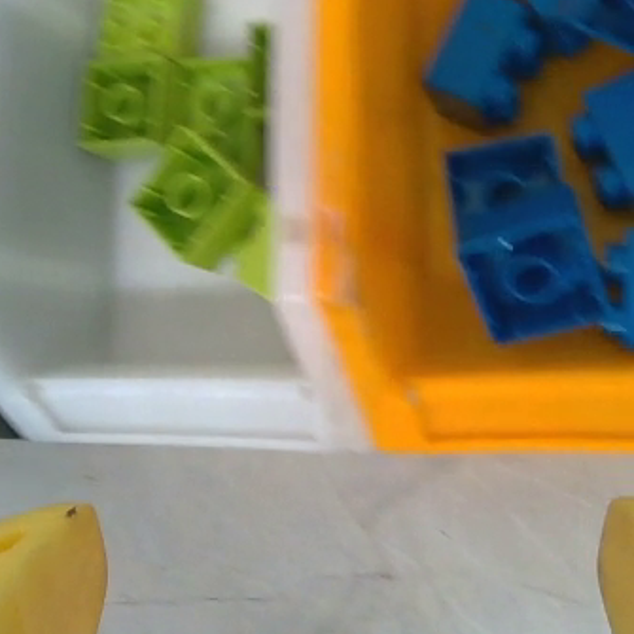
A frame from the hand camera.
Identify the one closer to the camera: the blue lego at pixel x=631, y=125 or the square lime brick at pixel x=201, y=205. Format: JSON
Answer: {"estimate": "blue lego"}
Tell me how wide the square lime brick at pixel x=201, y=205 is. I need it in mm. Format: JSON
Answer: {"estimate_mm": 36}
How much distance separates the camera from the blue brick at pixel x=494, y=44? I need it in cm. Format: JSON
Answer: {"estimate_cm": 20.9}
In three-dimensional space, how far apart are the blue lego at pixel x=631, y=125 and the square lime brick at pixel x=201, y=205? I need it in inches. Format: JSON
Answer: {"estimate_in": 5.0}
